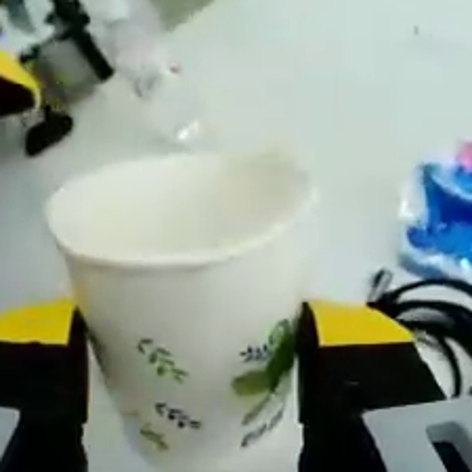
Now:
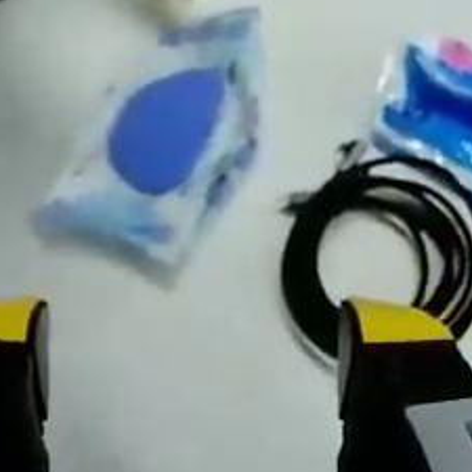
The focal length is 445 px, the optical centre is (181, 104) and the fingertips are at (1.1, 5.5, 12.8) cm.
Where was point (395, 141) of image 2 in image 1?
[421, 261]
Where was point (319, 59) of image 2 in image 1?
[344, 190]
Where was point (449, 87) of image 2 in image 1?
[468, 199]
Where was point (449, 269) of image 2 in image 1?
out of view
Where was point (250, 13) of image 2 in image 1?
[272, 156]
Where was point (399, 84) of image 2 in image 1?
[420, 205]
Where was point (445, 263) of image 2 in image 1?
out of view
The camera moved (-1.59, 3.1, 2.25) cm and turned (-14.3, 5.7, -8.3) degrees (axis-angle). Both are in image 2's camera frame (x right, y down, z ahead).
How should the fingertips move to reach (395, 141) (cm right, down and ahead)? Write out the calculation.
Match in image 1: (421, 261)
Lens distortion: too large to triangulate
Depth by eye ≈ 24.8 cm
Right of the camera ≈ 13.0 cm
Down from the camera ≈ 2.3 cm
From the fingertips = (right, down, depth) - fingertips = (13.0, 2.3, 24.8) - (1.1, 5.5, 12.8) = (11.9, -3.2, 12.0) cm
If I closed now, would that point be between the fingertips? no
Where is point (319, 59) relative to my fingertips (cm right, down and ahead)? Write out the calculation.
Match in image 1: (344, 190)
Lens distortion: too large to triangulate
Depth by eye ≈ 32.9 cm
Right of the camera ≈ 10.6 cm
Down from the camera ≈ -3.4 cm
From the fingertips = (right, down, depth) - fingertips = (10.6, -3.4, 32.9) - (1.1, 5.5, 12.8) = (9.5, -8.9, 20.1) cm
If I closed now, would that point be between the fingertips? no
